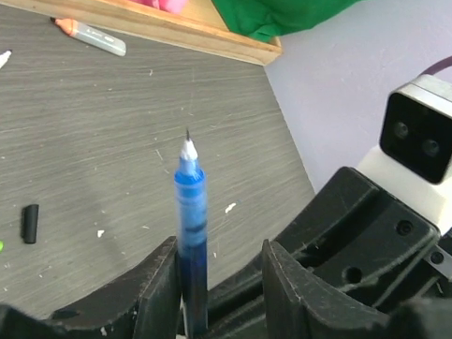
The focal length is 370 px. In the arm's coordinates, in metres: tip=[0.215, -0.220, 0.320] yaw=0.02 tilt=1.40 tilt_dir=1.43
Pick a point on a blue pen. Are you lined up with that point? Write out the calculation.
Blue pen: at (190, 177)
Where the gripper would land if it went straight down: (5, 318)
Gap right in the image: about -0.044 m, ignoring height (the point only appears right of the landing spot because of the viewpoint)
Gap up in the image: about -0.001 m
Image right, in the arm's axes = (cos(yaw), sin(yaw)) = (cos(0.02), sin(0.02)) = (1.000, 0.020)
Image up, in the arm's axes = (-sin(yaw), cos(yaw)) = (-0.020, 1.000)
Move = gap right * image right + gap up * image up = -0.044 * (1.000, 0.020) + (-0.001) * (-0.020, 1.000) = (-0.044, -0.002) m
New position = tip + move = (0.215, -0.220) + (-0.044, -0.002) = (0.171, -0.222) m
Distance to move = sqrt((-0.044)^2 + (-0.002)^2) = 0.044 m
Lined up (within 0.02 m)? 0.044 >= 0.02, so no
